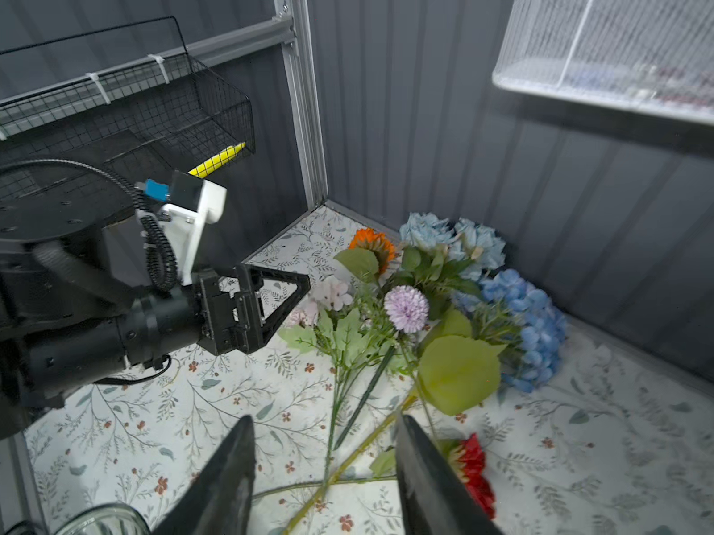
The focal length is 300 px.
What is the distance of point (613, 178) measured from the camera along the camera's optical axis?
426mm

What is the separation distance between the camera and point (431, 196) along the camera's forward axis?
62.4 centimetres

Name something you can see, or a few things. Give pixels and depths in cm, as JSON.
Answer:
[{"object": "yellow-green stem", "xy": [360, 451], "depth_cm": 41.2}, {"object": "red daisy", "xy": [476, 467], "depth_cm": 35.4}]

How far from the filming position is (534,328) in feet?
1.388

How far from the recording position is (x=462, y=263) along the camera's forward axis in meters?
0.506

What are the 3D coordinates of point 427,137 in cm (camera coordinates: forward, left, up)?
(55.5, -12.4, 22.1)

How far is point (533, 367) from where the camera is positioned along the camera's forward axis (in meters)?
0.454

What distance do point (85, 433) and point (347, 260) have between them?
50.1 centimetres

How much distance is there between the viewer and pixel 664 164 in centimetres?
39.0

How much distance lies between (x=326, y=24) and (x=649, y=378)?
0.751 metres

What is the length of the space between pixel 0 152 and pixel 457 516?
563mm

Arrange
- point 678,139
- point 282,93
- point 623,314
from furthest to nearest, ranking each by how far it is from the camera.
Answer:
point 282,93
point 623,314
point 678,139

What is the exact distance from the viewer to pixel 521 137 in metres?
0.463

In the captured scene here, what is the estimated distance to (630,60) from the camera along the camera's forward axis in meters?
0.269

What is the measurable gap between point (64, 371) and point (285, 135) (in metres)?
0.617

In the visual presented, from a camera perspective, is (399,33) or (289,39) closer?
(399,33)

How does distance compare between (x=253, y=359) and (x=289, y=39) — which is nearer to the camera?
(x=253, y=359)

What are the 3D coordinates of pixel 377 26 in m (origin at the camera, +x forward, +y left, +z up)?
(0.494, -0.031, 0.374)
